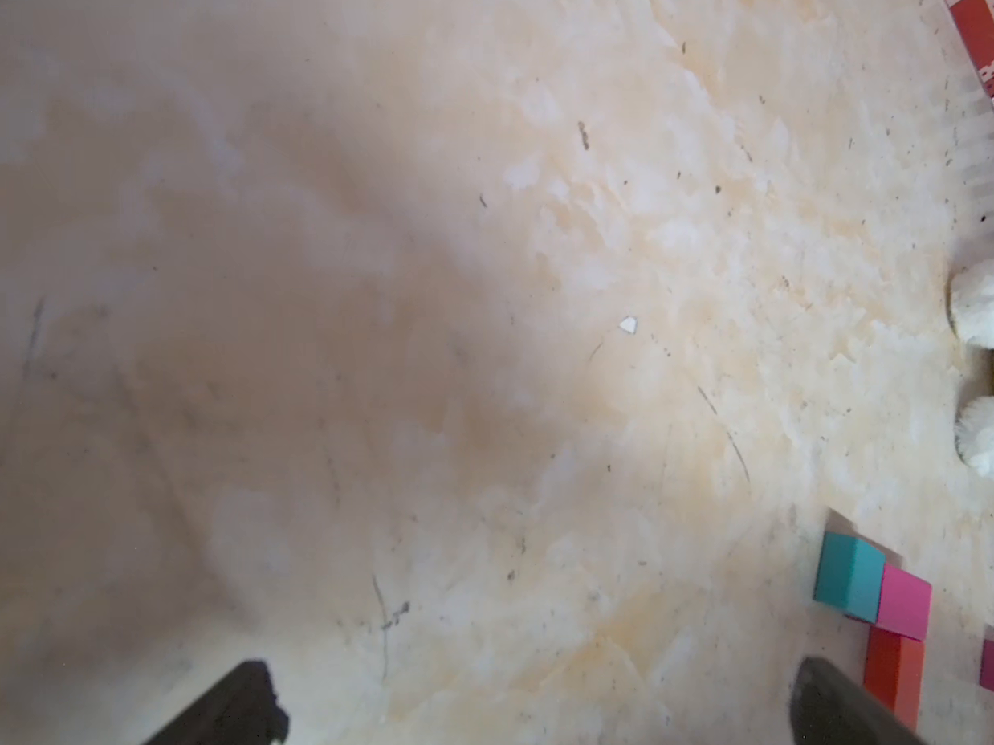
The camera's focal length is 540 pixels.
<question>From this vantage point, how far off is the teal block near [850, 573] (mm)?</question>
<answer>Around 236 millimeters.</answer>
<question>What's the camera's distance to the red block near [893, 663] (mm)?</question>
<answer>Around 263 millimeters.</answer>
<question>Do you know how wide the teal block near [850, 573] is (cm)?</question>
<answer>Around 3.0 centimeters.</answer>
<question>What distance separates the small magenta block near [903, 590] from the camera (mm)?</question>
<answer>Around 263 millimeters.</answer>
